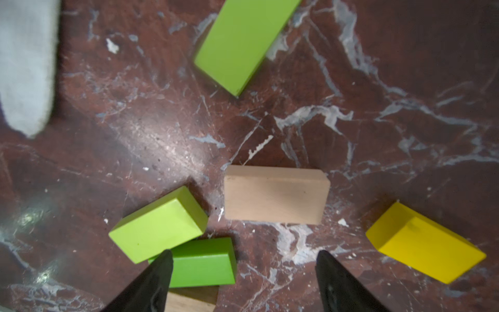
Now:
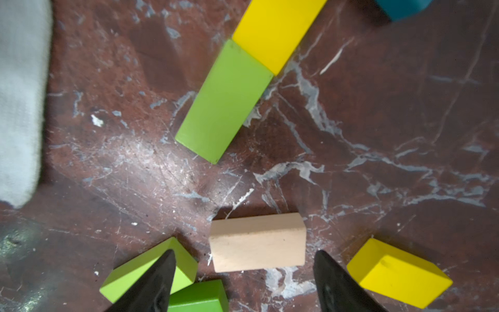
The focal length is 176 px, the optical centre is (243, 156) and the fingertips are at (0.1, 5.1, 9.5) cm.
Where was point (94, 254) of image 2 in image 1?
[105, 200]
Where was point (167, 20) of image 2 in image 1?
out of view
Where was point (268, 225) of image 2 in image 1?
[288, 174]
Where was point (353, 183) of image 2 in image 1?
[383, 135]
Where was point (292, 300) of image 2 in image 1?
[303, 267]
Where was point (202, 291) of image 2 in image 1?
[211, 246]
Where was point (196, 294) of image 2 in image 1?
[205, 248]
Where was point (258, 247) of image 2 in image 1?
[275, 197]
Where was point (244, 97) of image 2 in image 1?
[270, 15]
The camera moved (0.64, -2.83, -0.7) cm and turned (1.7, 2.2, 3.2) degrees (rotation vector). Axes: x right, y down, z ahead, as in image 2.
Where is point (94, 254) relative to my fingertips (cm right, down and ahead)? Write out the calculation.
Same point in image 1: (105, 200)
Lens distortion: small, but non-square pixels can throw off triangulation
Depth by eye ≈ 12.9 cm
Right of the camera ≈ -11.0 cm
Down from the camera ≈ 6.7 cm
Offset = (right, down, depth) − fingertips = (-11.0, 6.7, 12.9) − (0.1, 5.1, 9.5) = (-11.1, 1.6, 3.4) cm
Between the fingers? no
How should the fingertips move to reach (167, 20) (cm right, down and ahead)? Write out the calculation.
Same point in image 1: out of view, so can't triangulate
Depth by eye ≈ 8.1 cm
Right of the camera ≈ -3.5 cm
Down from the camera ≈ -5.9 cm
Offset = (right, down, depth) − fingertips = (-3.5, -5.9, 8.1) − (0.1, 5.1, 9.5) = (-3.6, -11.0, -1.4) cm
Between the fingers? no
